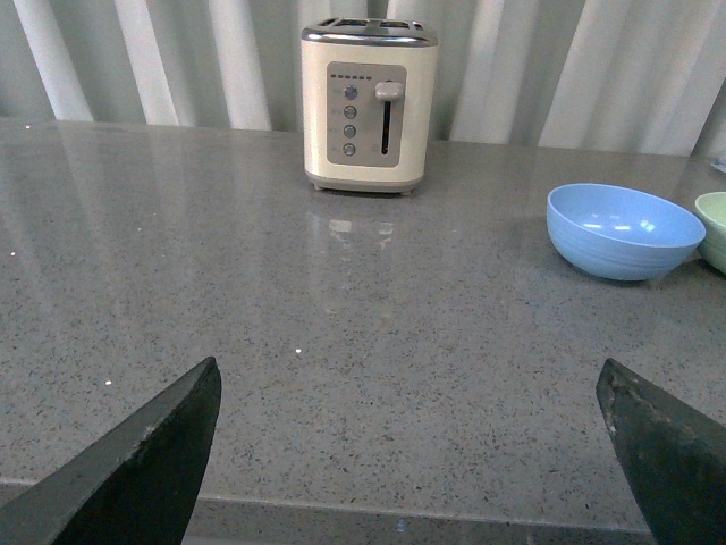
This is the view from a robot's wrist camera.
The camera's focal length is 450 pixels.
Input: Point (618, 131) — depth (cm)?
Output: 78.8
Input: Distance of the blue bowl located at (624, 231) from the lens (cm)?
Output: 46.2
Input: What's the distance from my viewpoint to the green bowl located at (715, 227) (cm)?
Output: 41.2
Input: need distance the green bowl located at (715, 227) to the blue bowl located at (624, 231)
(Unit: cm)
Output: 7.4
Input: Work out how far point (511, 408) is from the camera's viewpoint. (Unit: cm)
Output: 28.5
